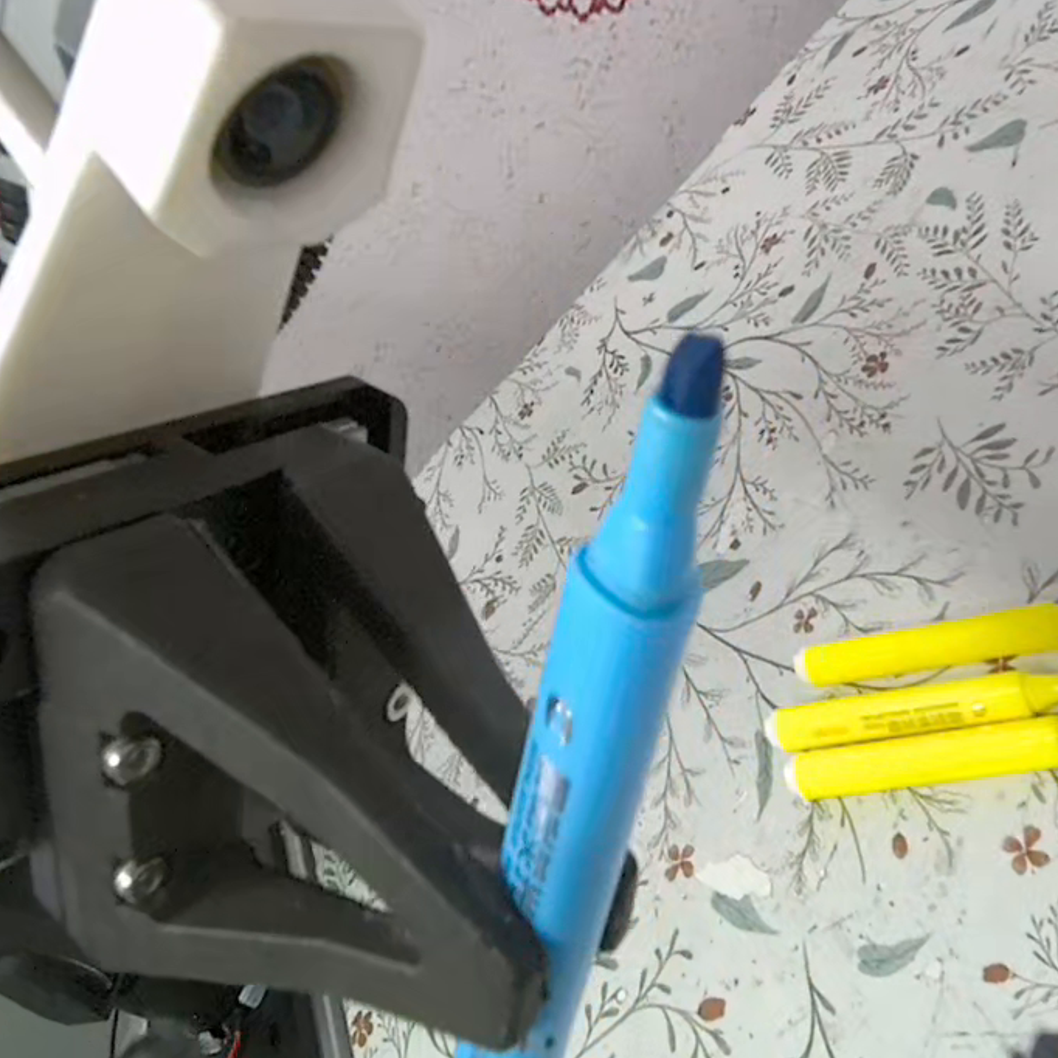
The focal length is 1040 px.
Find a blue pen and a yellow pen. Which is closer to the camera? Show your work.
Blue pen: pixel (627, 599), depth ≈ 10.4 cm
Yellow pen: pixel (1019, 748), depth ≈ 33.4 cm
Compare the depths: 10.4 < 33.4
Closer: blue pen
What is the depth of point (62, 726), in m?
0.14
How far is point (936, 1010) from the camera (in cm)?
31.8
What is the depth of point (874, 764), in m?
0.36
